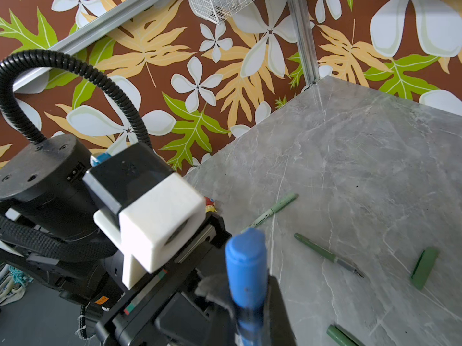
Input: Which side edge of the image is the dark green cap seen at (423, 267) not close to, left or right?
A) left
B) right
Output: A)
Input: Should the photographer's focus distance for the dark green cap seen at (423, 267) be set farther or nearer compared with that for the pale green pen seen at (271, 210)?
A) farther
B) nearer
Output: B)
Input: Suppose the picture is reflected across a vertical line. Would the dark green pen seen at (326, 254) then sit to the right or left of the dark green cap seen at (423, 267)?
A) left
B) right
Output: B)
